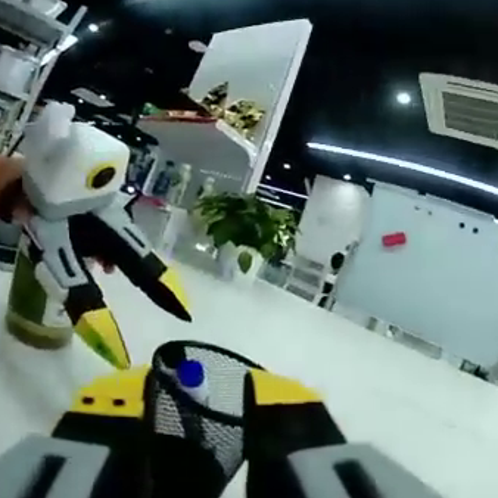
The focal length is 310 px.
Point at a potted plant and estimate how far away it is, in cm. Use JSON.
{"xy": [251, 233], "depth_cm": 97.6}
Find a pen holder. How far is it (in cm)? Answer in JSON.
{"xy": [198, 454], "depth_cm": 13.7}
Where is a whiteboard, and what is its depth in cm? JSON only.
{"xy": [454, 285], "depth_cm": 98.0}
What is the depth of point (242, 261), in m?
0.955
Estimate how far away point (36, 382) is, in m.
0.213
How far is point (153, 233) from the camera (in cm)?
114.1
